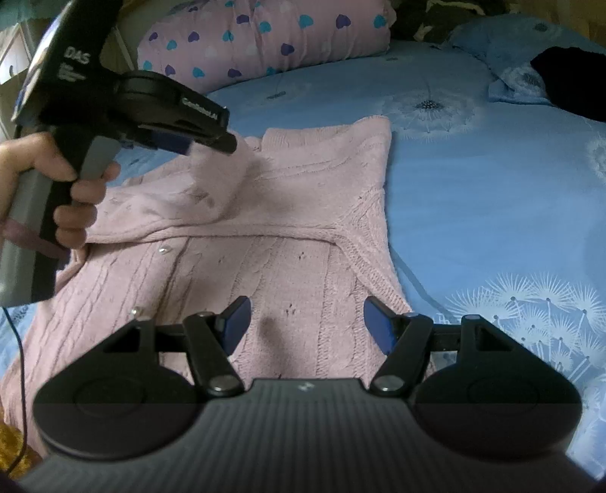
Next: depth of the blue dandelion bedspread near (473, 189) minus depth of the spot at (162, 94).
~86 millimetres
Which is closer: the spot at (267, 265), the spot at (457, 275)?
The spot at (457, 275)
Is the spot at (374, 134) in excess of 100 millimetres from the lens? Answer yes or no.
Yes
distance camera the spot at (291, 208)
~254 millimetres
